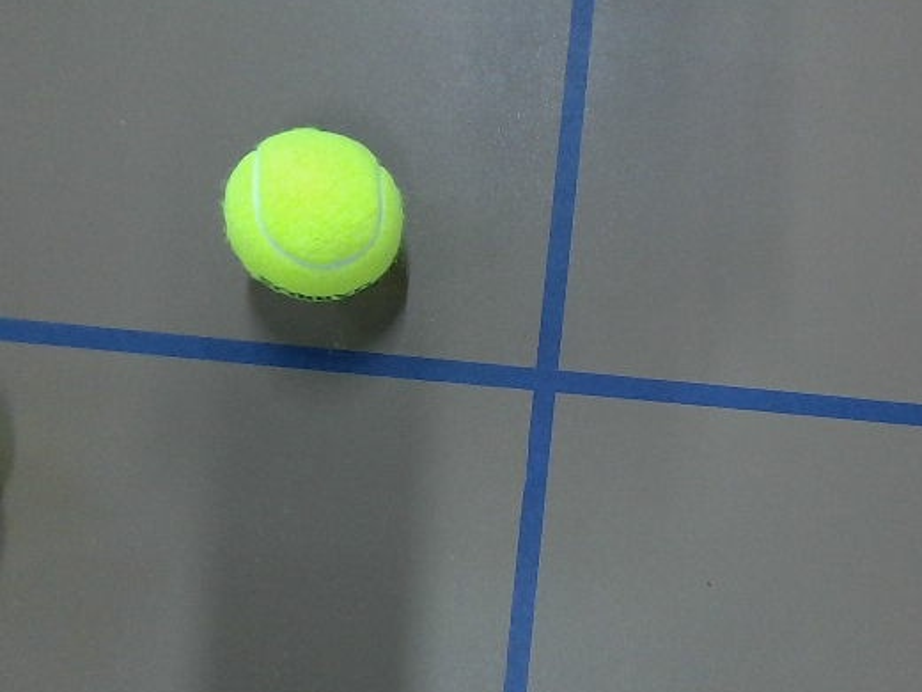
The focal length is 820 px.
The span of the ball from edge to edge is 2.6 in.
